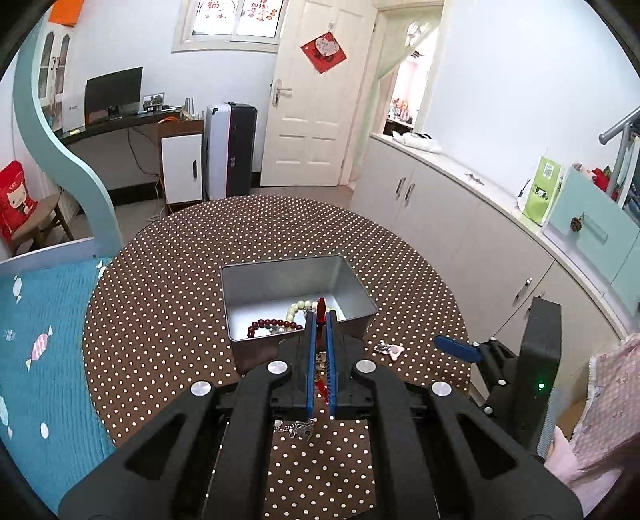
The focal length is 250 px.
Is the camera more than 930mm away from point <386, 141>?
Yes
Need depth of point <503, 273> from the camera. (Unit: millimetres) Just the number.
739
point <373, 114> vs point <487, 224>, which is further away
point <373, 114>
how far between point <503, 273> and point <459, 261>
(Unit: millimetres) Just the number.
214
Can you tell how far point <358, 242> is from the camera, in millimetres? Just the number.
448
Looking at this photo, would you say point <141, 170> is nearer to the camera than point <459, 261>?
No
